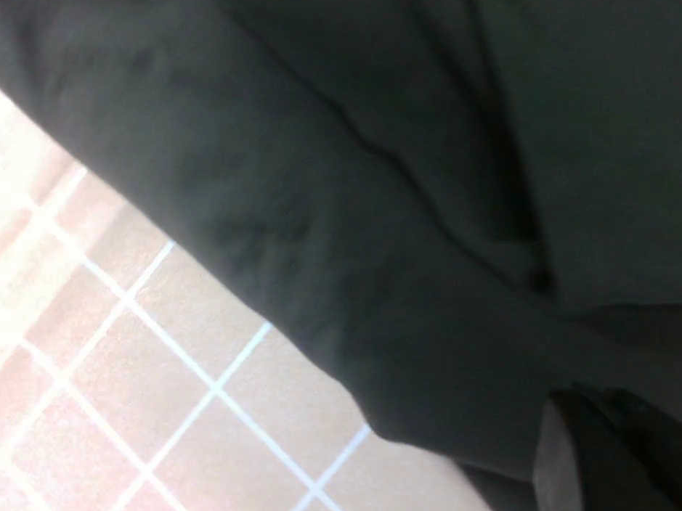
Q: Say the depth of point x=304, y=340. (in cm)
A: About 21.3 centimetres.
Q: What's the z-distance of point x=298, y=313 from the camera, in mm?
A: About 213 millimetres.
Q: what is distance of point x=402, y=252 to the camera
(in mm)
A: About 205 millimetres.
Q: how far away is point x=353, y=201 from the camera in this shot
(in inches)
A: About 8.3 inches.
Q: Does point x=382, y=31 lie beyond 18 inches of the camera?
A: No.
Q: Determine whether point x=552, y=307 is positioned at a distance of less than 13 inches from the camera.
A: Yes.
